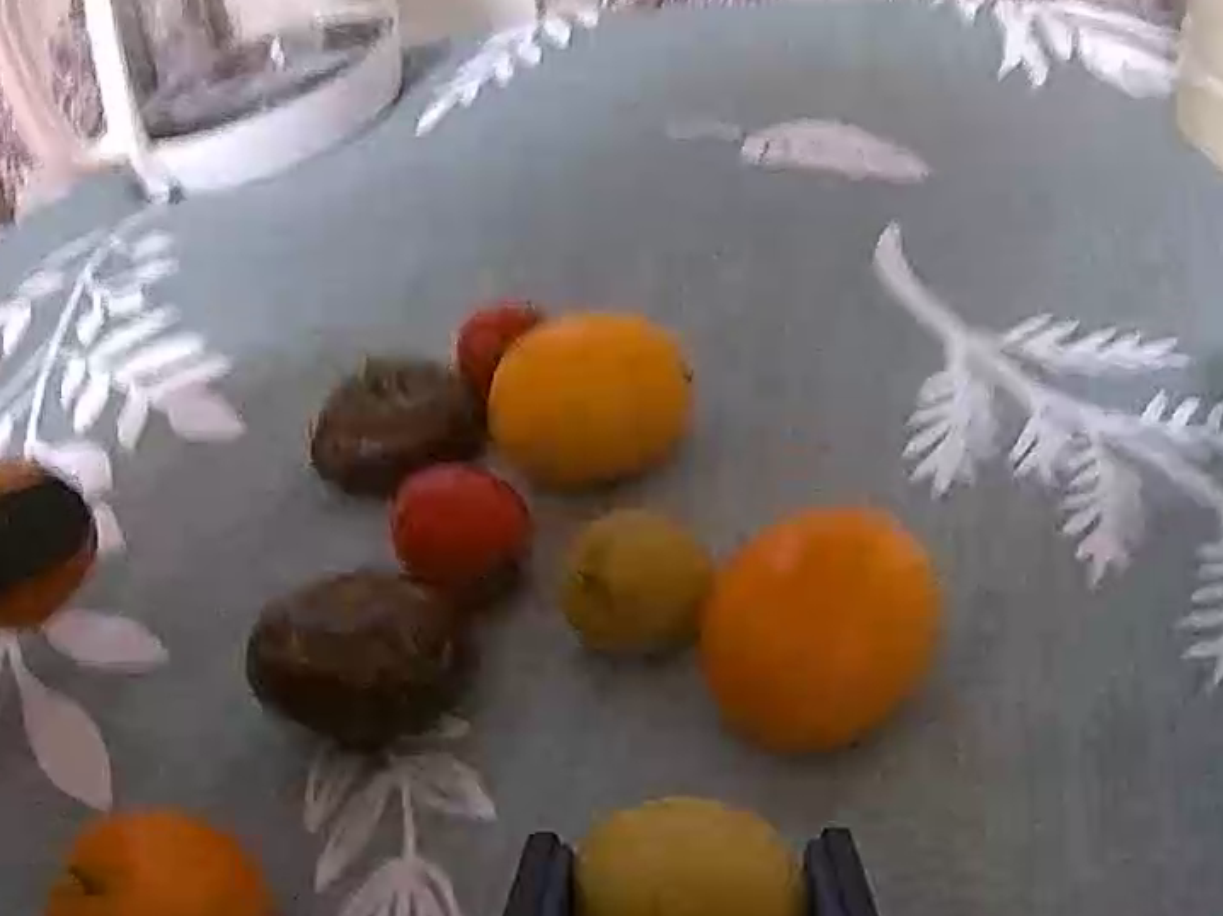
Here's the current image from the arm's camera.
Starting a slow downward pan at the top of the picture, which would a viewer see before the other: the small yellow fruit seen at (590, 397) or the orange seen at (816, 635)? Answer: the small yellow fruit
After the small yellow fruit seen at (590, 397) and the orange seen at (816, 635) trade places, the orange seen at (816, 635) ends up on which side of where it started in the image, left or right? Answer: left
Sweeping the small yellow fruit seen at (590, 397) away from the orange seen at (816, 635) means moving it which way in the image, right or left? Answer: left
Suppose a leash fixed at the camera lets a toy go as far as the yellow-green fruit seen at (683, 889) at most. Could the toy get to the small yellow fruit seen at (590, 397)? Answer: no
